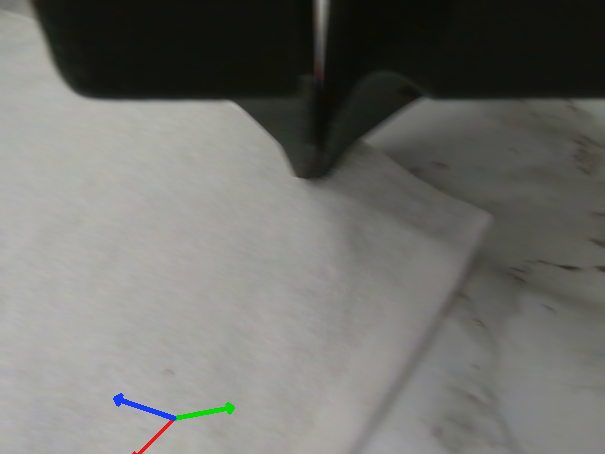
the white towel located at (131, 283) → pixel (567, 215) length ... 16 cm.
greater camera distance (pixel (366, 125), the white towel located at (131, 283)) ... The white towel located at (131, 283).
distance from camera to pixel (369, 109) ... 8 cm.
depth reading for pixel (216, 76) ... 3 cm.
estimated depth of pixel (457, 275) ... 12 cm.
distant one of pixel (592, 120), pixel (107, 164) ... Pixel (107, 164).
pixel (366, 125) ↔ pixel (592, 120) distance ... 7 cm.
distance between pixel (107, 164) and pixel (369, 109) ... 17 cm.
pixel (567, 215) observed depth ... 11 cm.
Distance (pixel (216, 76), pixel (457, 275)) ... 10 cm.
